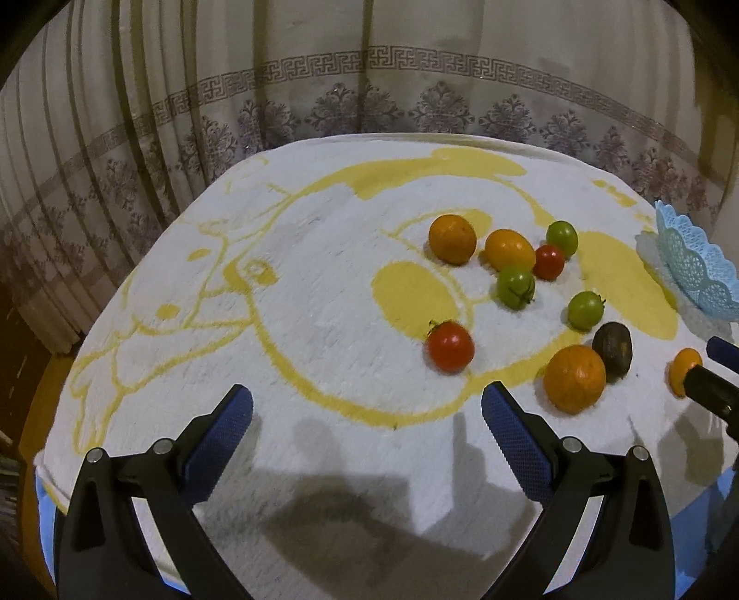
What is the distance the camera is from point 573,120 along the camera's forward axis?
0.407 meters

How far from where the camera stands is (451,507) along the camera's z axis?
0.102 metres

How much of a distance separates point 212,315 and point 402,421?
0.147 m

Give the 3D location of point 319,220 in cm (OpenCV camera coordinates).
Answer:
(-4.4, -7.9, 25.7)

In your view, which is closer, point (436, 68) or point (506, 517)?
point (506, 517)

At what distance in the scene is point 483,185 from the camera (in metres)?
0.313

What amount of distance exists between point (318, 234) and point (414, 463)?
19.5 centimetres

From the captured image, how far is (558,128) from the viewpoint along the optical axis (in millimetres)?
440

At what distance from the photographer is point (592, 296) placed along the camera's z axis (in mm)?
156

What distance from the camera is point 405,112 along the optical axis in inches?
18.19

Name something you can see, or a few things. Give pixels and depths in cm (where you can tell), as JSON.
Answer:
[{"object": "red tomato", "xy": [451, 346], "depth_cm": 14.4}, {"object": "dark brown fruit", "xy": [612, 344]}]

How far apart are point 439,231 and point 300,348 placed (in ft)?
0.426

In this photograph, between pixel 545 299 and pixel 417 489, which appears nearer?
pixel 417 489

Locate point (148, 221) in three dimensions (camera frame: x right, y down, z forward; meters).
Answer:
(-0.558, -0.212, 0.546)

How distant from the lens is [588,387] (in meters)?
0.111

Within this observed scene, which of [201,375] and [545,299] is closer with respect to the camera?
[201,375]

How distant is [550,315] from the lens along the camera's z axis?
0.177 meters

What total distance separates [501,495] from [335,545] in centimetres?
8.1
